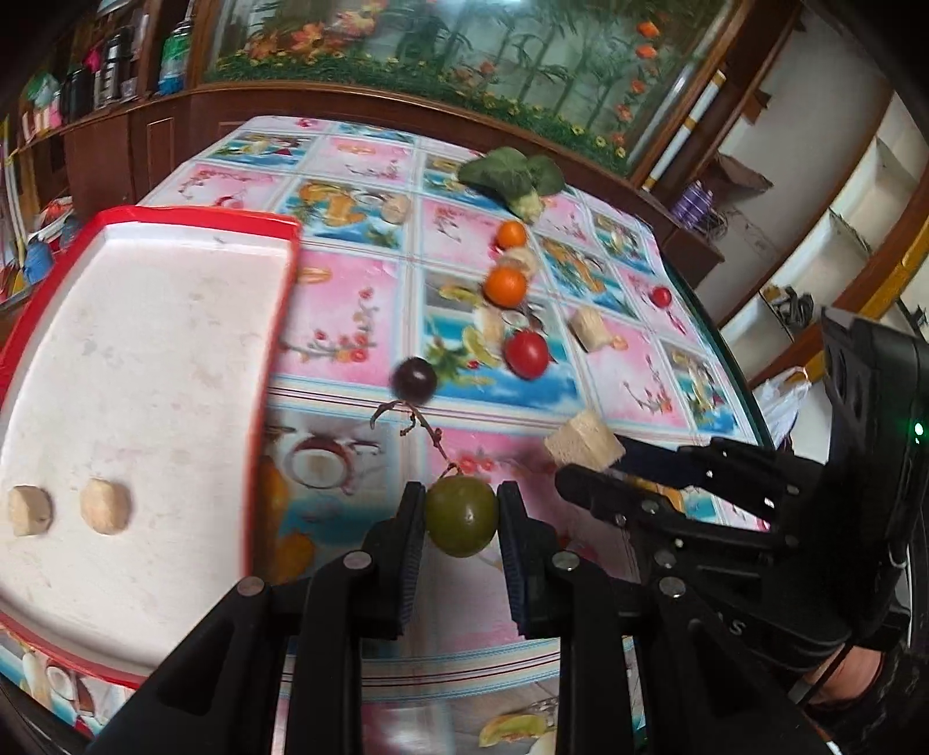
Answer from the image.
Given a 2 inches finger opening, is the red tomato located at (527, 353) too wide? nope
Pretend the robot grabs the dark grape located at (414, 379) and brings it to the red tray located at (273, 326). Does the gripper carry it left or right in the frame? left
Which way in the image, up or down, should the robot move the green grape located at (463, 516) to put it at the red tomato located at (527, 353)? up
